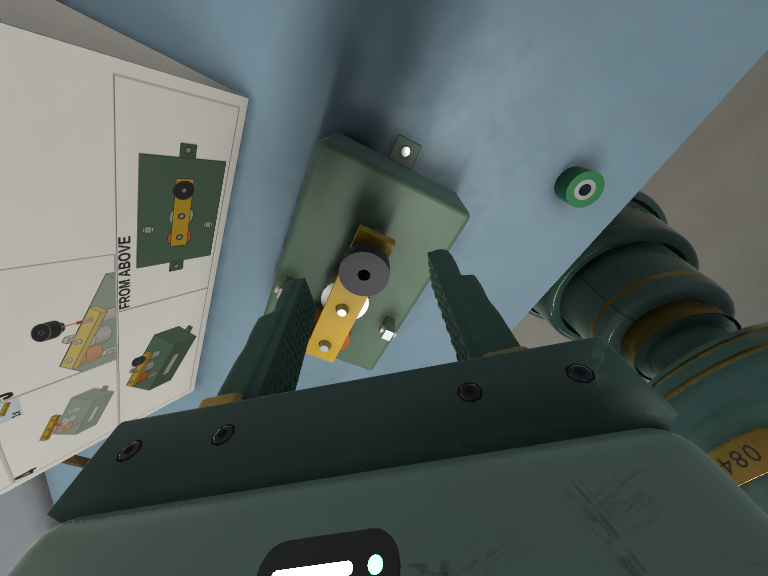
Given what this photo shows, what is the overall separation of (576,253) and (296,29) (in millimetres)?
336

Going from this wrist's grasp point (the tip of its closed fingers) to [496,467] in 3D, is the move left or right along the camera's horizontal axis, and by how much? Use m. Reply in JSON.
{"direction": "right", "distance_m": 0.024}

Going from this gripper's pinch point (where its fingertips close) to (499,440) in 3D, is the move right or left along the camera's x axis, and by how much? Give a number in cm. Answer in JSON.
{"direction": "right", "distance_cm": 2.6}

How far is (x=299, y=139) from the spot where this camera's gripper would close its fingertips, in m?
0.196

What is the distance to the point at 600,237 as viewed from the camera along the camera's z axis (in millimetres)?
482

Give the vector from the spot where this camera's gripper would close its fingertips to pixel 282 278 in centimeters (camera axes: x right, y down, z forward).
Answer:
(-8.6, -0.5, 12.2)

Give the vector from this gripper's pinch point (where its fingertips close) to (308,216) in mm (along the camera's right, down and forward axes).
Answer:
(-54, -55, 90)

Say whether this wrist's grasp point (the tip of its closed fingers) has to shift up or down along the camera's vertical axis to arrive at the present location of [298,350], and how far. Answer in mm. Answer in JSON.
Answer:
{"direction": "down", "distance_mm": 29}

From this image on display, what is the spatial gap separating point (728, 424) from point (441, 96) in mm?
348

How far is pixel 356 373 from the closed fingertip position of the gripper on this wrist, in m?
0.313

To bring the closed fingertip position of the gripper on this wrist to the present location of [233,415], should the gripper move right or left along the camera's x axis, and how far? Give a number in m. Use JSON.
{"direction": "left", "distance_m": 0.025}

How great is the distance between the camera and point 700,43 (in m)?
0.231

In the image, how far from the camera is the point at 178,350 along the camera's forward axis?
1.245ft

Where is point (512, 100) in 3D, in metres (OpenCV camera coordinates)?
(0.109, -0.159, 0.255)

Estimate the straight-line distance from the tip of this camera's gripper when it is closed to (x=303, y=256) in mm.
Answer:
128

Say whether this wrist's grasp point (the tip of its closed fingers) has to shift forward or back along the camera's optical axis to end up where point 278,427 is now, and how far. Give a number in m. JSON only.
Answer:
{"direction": "back", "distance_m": 0.093}

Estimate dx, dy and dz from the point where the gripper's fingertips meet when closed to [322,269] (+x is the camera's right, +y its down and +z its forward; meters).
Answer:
(-0.048, -0.013, 0.115)

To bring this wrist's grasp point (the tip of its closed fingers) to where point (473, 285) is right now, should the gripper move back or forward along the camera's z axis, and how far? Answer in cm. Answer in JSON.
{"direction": "back", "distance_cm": 4.1}

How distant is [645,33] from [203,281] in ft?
1.513

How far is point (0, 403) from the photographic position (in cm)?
24.8
